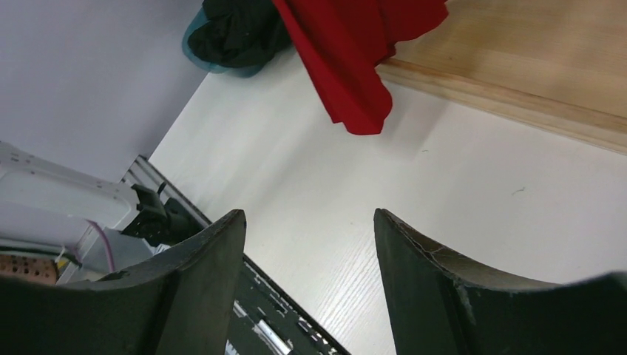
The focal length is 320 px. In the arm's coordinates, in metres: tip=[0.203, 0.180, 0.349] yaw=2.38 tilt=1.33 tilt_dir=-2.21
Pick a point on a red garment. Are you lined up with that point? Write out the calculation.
Red garment: at (344, 31)
Where the gripper would land if lowered straight down: (423, 282)
Error right in the image ≈ -0.017 m
Error up in the image ≈ 0.248 m
Image right, in the arm's axes = (cos(yaw), sin(yaw)) = (cos(2.38), sin(2.38)) = (-0.724, 0.690)
Image up, in the arm's axes = (-sin(yaw), cos(yaw)) = (-0.690, -0.724)
Move = error right × image right + error up × image up = -0.017 × (-0.724, 0.690) + 0.248 × (-0.690, -0.724) = (-0.159, -0.191) m
Target = tip + move = (0.203, 0.180) + (-0.159, -0.191) = (0.044, -0.011) m
Length of the move = √((-0.159)² + (-0.191)²) = 0.249 m
Lined up (within 0.02 m)? 0.249 ≥ 0.02, so no
